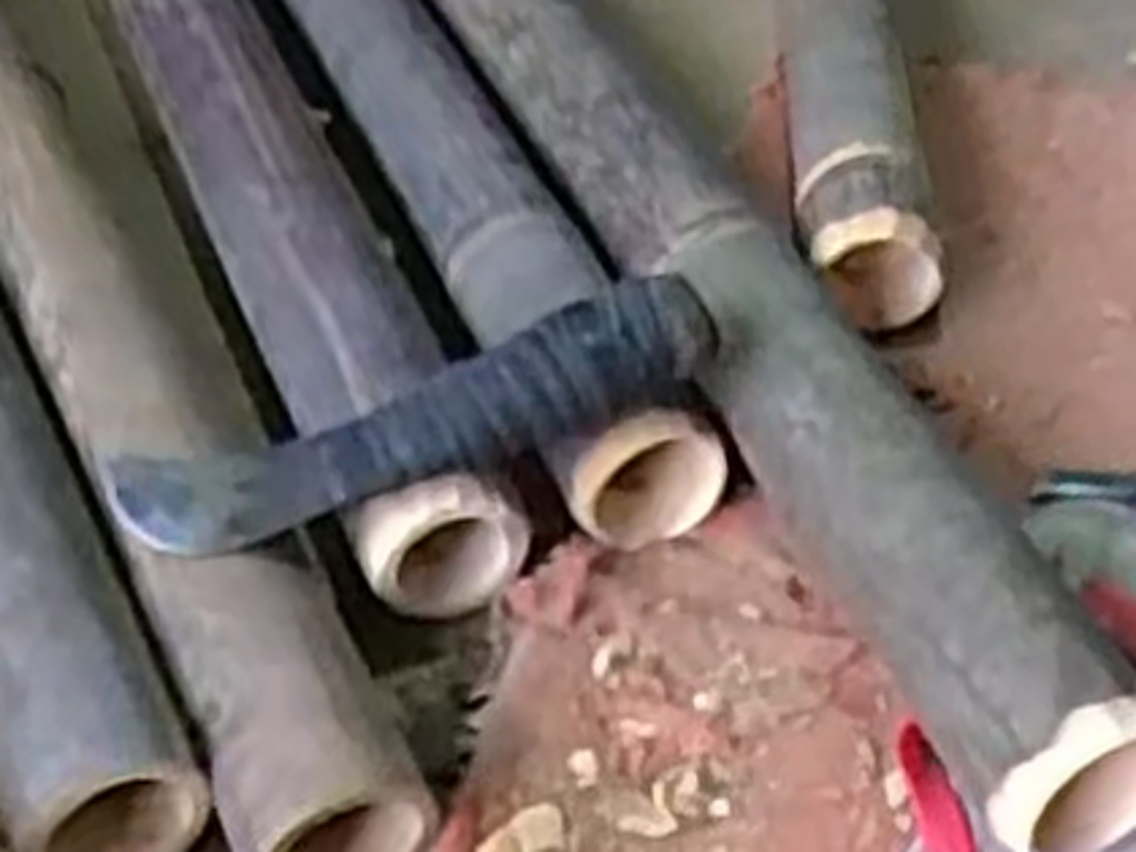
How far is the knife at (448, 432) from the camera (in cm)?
65.8
